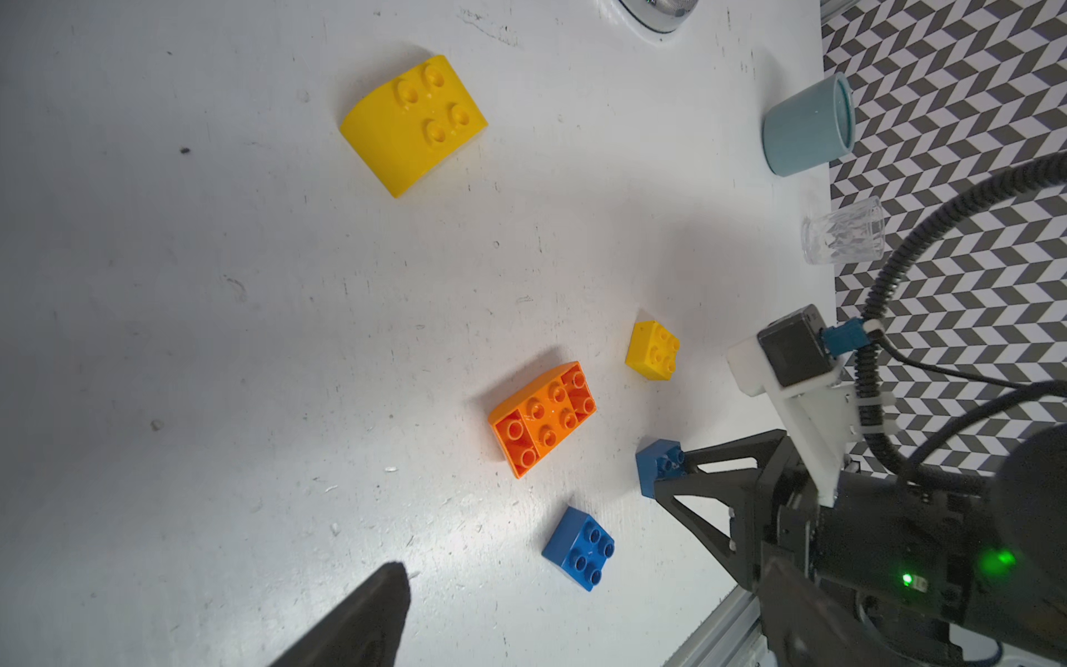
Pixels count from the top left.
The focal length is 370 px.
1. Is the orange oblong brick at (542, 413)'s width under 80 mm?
yes
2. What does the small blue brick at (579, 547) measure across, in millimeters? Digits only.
37
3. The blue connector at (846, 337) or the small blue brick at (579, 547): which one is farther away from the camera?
small blue brick
